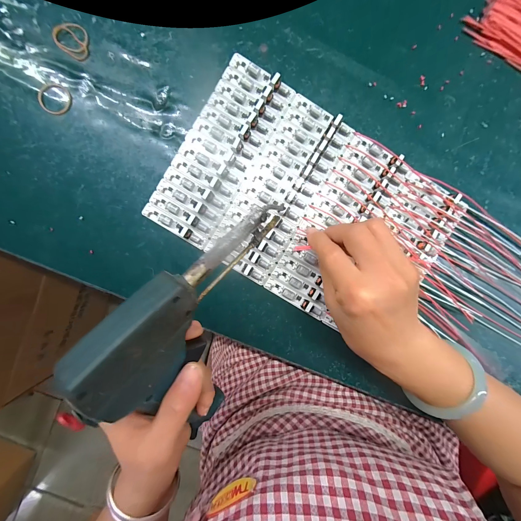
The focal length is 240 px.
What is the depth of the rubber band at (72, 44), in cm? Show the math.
Endpoints: (76, 23), (76, 60)
Physical size ≈ 3.7 cm
Size in the image = 60 − 23 = 37 px
Distance from the camera = focal length × physical size ÷ size in the image = 240 × 3.7 ÷ 37 = 24.0 cm
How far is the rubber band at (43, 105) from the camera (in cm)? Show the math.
Endpoints: (37, 99), (72, 99)
Physical size ≈ 3.6 cm
Size in the image = 72 − 37 = 35 px
Distance from the camera = focal length × physical size ÷ size in the image = 240 × 3.6 ÷ 35 = 24.7 cm
